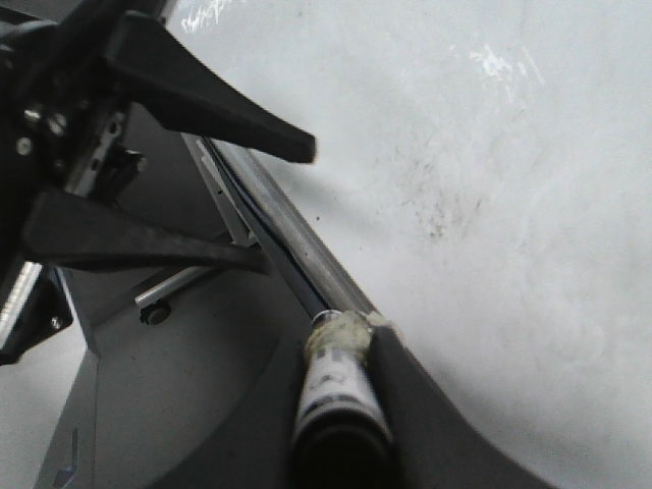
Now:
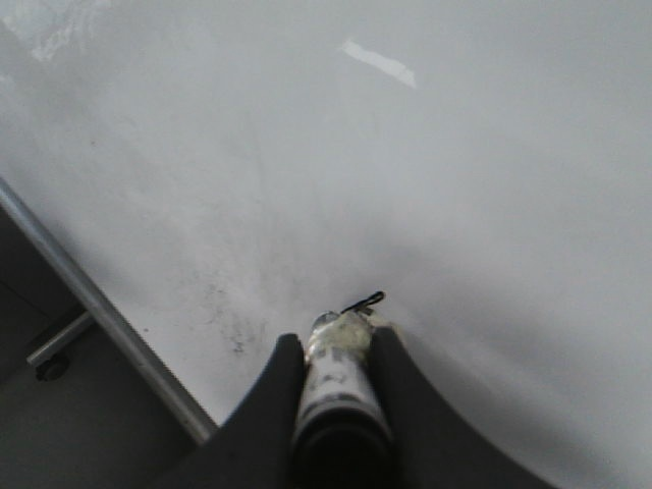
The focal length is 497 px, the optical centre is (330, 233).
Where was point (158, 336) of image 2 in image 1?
[332, 224]
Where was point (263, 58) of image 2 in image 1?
out of view
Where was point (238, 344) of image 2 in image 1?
[438, 228]
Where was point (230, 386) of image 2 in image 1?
[417, 277]
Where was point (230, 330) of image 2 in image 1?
[431, 211]
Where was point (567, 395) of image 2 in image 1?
out of view
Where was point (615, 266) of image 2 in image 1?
out of view
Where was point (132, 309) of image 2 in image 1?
[307, 196]
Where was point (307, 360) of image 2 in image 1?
on the gripper
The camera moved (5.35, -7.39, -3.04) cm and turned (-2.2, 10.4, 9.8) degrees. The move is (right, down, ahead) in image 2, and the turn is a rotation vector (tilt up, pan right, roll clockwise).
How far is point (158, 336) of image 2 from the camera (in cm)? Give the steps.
Match in image 1: (332, 224)
Lens distortion: small
With the camera's turn undone = (332, 224) rotated by (2.2, -10.4, -9.8) degrees = (238, 212)
Parallax in y = 212 - 336 = -124 px
Pixels from centre = 212 - 233 = -21 px
Depth = (focal length * move down - pixels from centre * move ahead) / parallax = (497 * (-7.39) - (-21) * (-3.04)) / (-124) = (-3672.83 - 63.84) / (-124) = -3736.67 / (-124) = 30.1 cm
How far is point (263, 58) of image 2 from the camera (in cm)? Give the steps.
Match in image 1: out of view, so can't triangulate
Estimated depth ≈ 22.0 cm
